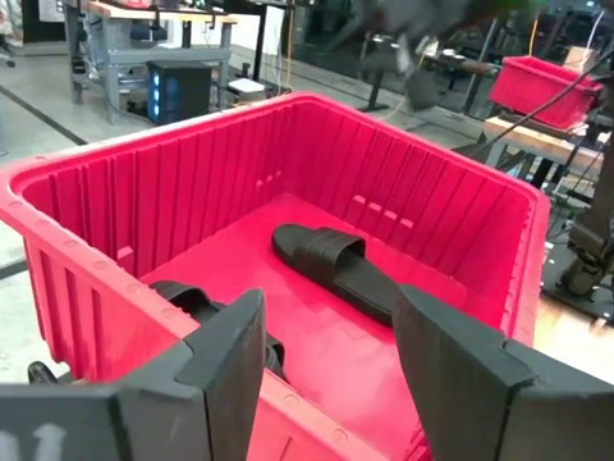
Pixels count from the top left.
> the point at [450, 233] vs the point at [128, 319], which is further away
the point at [450, 233]
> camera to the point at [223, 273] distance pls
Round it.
around 61 centimeters
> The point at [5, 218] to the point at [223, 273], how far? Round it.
around 32 centimeters
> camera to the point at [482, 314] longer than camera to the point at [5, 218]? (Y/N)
Y
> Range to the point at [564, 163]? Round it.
around 181 centimeters
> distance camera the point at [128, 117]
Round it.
around 350 centimeters
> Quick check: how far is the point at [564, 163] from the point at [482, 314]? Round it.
around 166 centimeters
